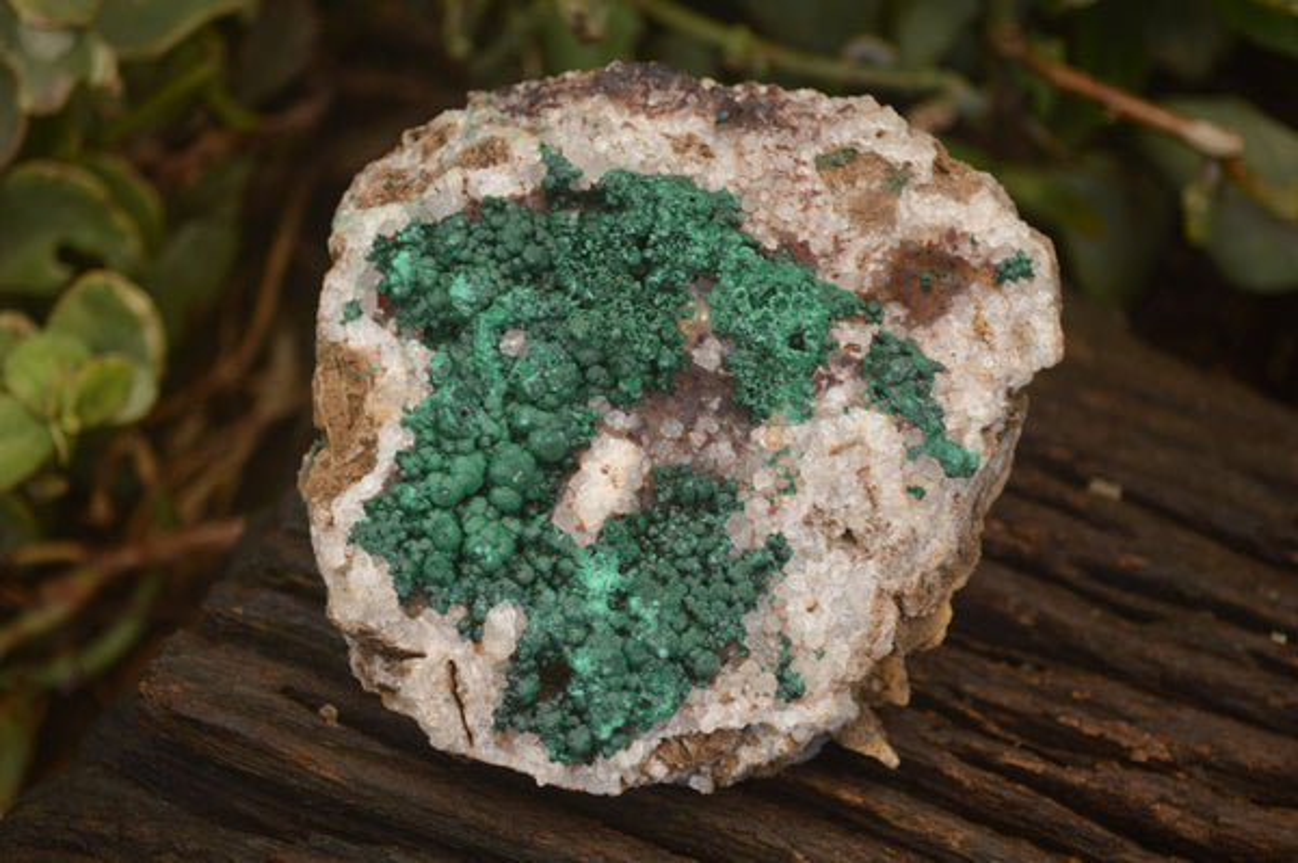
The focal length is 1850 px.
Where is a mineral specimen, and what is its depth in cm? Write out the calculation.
Position in the image: (665, 422)
Edges: (360, 675), (970, 169)
Span in the image = √((970 - 360)² + (675 - 169)²) = 793 px
Actual span ≈ 11.0 cm
Depth = focal length · actual span / span in the image = 1850 · 11.0 / 793 = 25.7 cm
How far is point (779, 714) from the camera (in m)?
0.253
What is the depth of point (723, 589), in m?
0.251
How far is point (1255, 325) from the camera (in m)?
0.373
